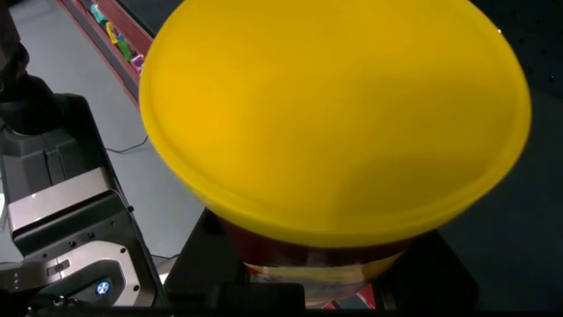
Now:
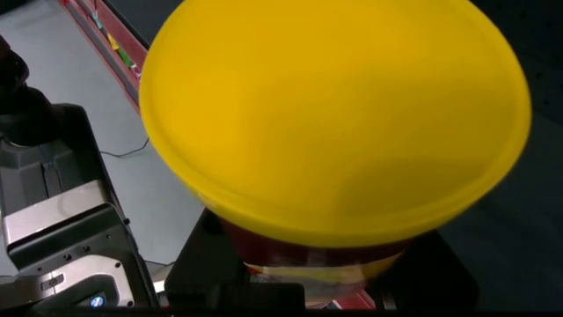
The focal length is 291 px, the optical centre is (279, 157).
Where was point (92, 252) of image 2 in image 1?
[97, 238]
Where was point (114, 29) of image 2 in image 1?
[117, 19]
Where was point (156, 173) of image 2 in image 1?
[156, 167]
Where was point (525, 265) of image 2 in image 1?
[532, 236]
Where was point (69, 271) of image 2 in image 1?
[75, 257]
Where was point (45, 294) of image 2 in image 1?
[51, 279]
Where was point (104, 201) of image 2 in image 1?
[107, 188]
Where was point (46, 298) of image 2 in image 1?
[52, 283]
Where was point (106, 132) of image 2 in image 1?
[105, 128]
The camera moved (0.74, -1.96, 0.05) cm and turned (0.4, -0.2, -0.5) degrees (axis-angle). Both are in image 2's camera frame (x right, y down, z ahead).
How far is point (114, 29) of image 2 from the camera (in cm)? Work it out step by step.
In image 1: (117, 19)
Lens distortion: small
Corrected for the turn = (117, 19) rotated by (-0.4, 0.2, 0.5) degrees = (120, 20)
Parallax in y = 20 - 29 = -9 px, too small to triangulate
Depth by eye ≈ 48.7 cm
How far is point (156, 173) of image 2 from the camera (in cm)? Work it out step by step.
In image 1: (156, 167)
Lens distortion: small
Corrected for the turn = (156, 167) rotated by (-0.4, 0.2, 0.5) degrees = (157, 168)
Parallax in y = 168 - 173 = -5 px, too small to triangulate
Depth by eye ≈ 132.9 cm
